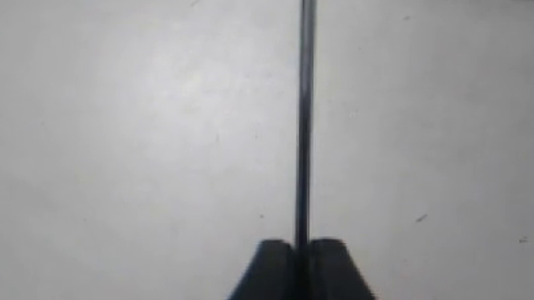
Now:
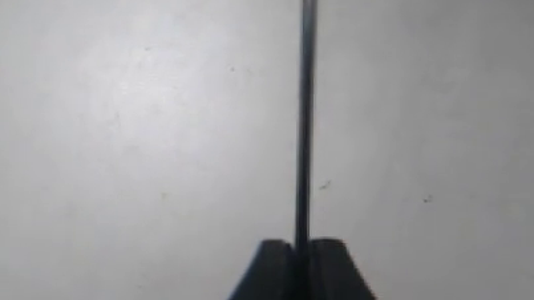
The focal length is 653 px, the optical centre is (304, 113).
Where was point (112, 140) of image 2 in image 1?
[211, 160]
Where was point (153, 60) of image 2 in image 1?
[253, 87]
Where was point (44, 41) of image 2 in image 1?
[148, 63]
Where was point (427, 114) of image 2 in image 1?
[523, 157]
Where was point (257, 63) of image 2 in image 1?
[354, 96]
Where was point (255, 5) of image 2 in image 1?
[354, 42]
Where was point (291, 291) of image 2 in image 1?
on the gripper
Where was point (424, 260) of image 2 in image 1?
[518, 297]
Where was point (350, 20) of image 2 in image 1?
[448, 62]
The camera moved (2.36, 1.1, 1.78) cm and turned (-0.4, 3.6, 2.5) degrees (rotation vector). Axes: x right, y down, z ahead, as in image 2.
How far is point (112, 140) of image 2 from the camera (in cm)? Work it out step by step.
Same point in image 1: (211, 160)
Lens distortion: small
With the camera's turn undone = (211, 160) rotated by (0.4, -3.6, -2.5) degrees = (171, 161)
Disparity in x = 171 - 112 = 59 px
Pixels from centre = 171 - 304 = -133 px
Depth = (focal length * move right - pixels from centre * move ahead) / disparity = (653 * 2.36 - (-133) * 1.78) / 59 = (1541.08 - (-236.74)) / 59 = 1777.82 / 59 = 30.1 cm
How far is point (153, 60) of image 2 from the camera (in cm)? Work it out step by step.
Same point in image 1: (253, 87)
Lens distortion: small
With the camera's turn undone = (253, 87) rotated by (0.4, -3.6, -2.5) degrees = (210, 85)
Disparity in x = 210 - 153 = 57 px
Pixels from centre = 210 - 304 = -94 px
Depth = (focal length * move right - pixels from centre * move ahead) / disparity = (653 * 2.36 - (-94) * 1.78) / 57 = (1541.08 - (-167.32)) / 57 = 1708.4 / 57 = 30.0 cm
